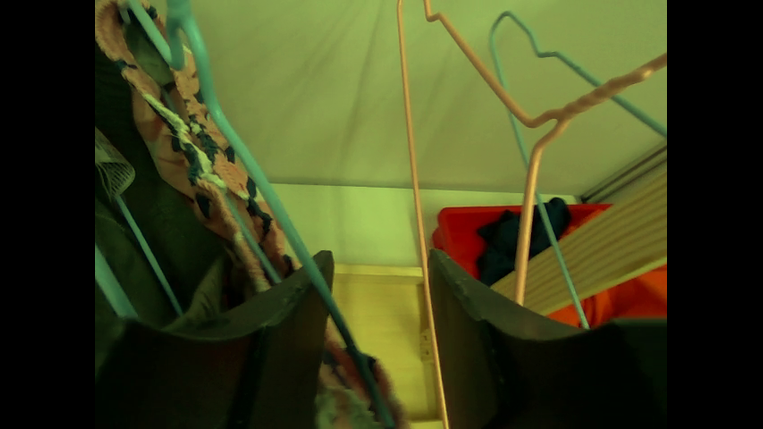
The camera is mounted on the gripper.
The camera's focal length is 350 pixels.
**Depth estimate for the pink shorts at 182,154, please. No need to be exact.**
22 cm

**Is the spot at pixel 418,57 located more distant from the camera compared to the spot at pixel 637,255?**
Yes

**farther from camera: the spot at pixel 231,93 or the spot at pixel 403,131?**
The spot at pixel 403,131

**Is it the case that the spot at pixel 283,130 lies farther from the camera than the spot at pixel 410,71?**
Yes

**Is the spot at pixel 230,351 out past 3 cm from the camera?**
Yes

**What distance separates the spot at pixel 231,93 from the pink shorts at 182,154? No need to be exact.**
26 cm

